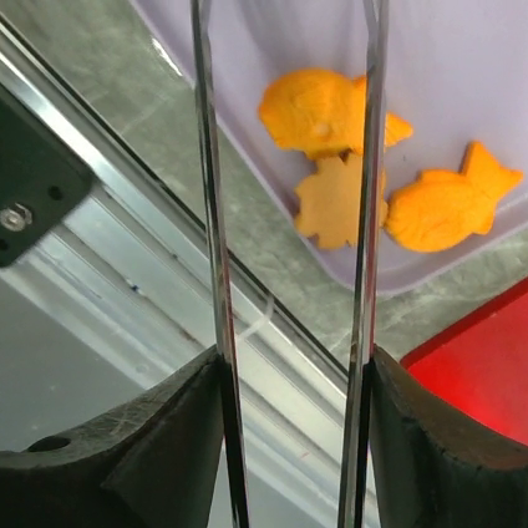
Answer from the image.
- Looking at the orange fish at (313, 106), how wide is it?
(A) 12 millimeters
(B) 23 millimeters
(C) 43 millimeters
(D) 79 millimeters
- C
